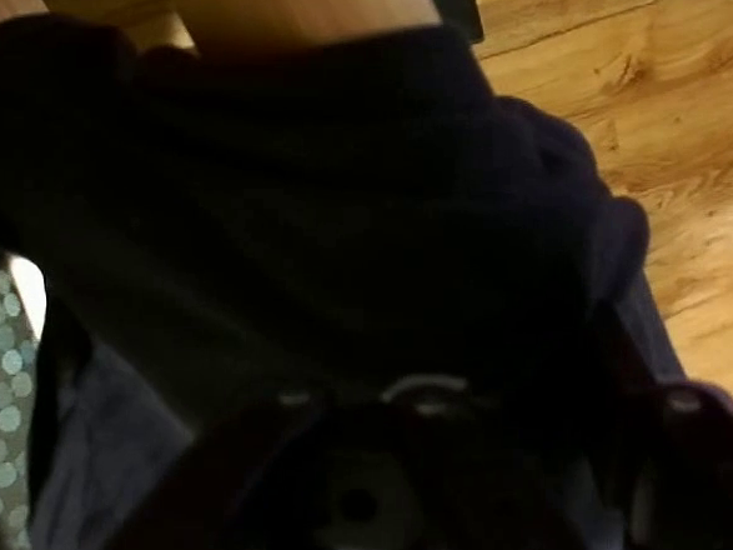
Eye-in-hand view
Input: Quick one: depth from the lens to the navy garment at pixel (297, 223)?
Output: Approximately 0.154m
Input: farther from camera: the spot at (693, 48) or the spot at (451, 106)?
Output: The spot at (693, 48)
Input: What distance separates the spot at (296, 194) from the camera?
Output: Approximately 0.154m
